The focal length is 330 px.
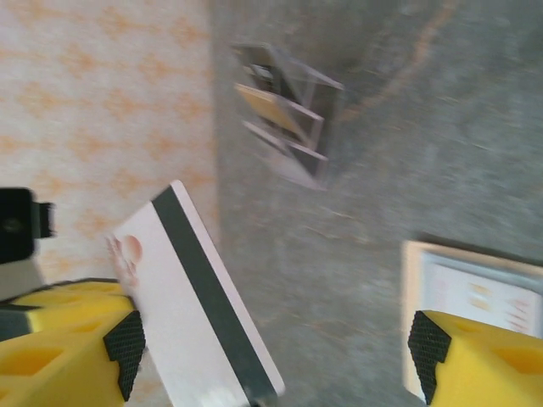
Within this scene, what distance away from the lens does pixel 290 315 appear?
0.387m

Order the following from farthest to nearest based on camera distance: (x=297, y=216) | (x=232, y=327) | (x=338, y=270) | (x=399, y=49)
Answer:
(x=297, y=216) > (x=338, y=270) > (x=399, y=49) > (x=232, y=327)

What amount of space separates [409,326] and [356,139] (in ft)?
0.459

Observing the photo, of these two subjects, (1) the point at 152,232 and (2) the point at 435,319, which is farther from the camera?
(1) the point at 152,232

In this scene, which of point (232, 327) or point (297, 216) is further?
point (297, 216)

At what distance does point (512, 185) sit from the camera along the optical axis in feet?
0.525

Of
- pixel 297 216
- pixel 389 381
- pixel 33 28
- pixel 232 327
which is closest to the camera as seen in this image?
pixel 232 327

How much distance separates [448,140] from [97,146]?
579 mm

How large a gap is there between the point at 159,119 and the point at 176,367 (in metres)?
0.570

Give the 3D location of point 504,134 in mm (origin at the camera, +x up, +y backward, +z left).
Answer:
(33, -161, -113)

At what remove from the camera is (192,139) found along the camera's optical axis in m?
0.653

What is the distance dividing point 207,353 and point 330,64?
9.62 inches

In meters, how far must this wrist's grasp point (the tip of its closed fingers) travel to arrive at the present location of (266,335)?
0.393

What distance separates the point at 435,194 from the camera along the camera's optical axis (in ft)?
0.653

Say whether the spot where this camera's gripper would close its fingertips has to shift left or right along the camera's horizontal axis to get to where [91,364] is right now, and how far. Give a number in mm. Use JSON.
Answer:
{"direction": "left", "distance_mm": 39}

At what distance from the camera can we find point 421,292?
207 mm

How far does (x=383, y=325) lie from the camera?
248mm

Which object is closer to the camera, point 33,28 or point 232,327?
point 232,327

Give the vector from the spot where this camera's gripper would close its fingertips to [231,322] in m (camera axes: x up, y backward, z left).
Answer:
(-0.009, -0.027, 0.016)

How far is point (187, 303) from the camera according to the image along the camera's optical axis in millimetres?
128

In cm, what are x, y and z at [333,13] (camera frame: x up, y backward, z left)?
(15.4, -27.2, -4.9)

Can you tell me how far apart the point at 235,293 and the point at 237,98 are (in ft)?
1.348

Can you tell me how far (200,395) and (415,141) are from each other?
7.20 inches

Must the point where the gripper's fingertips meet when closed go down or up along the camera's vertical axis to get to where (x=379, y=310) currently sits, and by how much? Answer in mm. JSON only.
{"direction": "down", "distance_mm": 48}

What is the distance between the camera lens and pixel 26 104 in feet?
1.756

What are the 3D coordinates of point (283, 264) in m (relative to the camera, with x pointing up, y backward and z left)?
(-0.076, -0.393, -0.010)

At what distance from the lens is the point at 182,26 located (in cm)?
62.5
